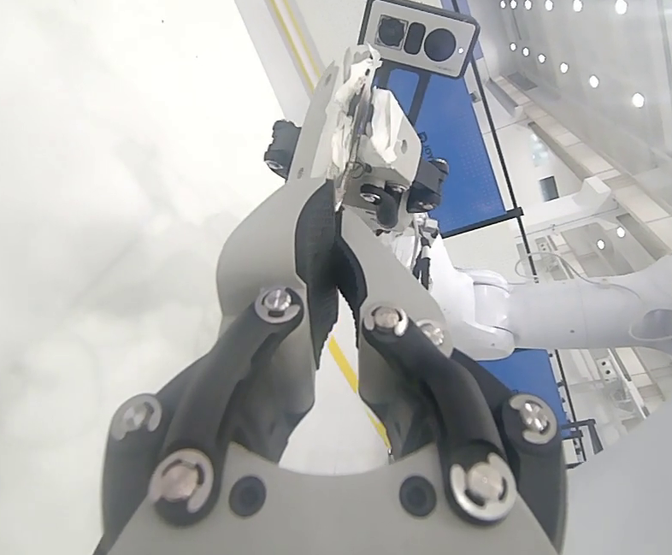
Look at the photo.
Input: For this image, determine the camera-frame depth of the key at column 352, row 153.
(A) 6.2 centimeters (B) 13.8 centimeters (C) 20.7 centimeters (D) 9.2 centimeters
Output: B
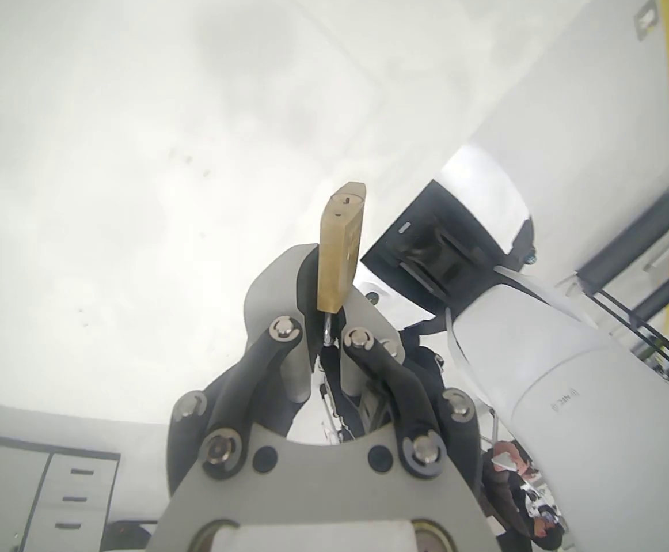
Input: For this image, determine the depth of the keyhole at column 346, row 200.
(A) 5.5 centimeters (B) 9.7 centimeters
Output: B
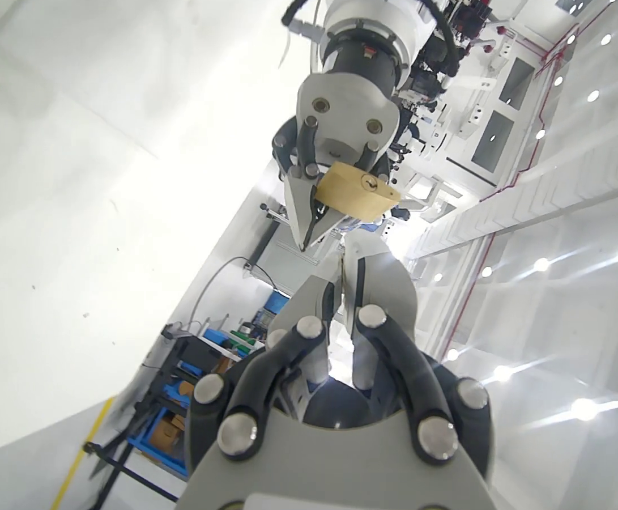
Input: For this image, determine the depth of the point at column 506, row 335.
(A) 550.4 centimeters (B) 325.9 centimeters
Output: B
